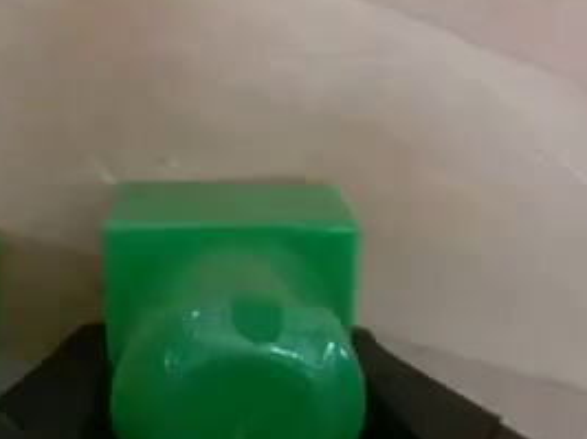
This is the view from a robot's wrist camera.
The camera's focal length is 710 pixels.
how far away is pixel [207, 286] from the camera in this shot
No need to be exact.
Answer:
8 cm or so.
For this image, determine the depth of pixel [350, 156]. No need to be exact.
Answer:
Estimated at 11 cm.
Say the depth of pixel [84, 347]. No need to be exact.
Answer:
Roughly 9 cm.
